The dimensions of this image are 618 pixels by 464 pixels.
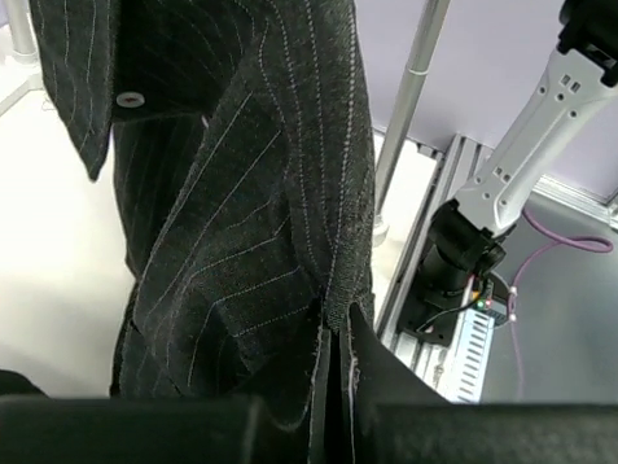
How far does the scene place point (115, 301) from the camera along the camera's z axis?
0.570m

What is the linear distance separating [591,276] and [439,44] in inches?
16.44

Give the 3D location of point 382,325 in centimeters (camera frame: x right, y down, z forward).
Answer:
(1.7, 2.2, 11.5)

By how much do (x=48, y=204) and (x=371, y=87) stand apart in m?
0.514

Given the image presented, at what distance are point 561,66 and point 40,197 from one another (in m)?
0.592

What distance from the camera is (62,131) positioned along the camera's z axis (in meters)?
0.711

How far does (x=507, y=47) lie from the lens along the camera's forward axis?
28.59 inches

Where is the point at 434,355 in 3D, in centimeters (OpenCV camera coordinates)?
(15.0, 14.7, 58.9)

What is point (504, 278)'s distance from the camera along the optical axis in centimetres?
68.9

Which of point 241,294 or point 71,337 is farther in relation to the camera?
point 71,337

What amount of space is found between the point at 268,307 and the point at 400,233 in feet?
1.924

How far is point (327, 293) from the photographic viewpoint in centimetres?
11.6

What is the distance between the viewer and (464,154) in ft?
2.733

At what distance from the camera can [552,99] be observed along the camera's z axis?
426 millimetres

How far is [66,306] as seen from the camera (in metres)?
0.557

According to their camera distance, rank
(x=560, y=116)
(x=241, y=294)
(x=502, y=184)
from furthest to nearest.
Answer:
(x=502, y=184), (x=560, y=116), (x=241, y=294)

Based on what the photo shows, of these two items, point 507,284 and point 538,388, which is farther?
point 507,284

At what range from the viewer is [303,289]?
0.418 feet

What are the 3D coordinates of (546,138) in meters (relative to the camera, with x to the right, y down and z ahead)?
(0.215, -0.085, 0.444)

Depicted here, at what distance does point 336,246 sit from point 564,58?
0.386m

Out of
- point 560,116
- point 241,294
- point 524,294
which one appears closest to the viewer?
point 241,294

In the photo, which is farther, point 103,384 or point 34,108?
point 34,108

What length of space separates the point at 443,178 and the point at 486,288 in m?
0.207
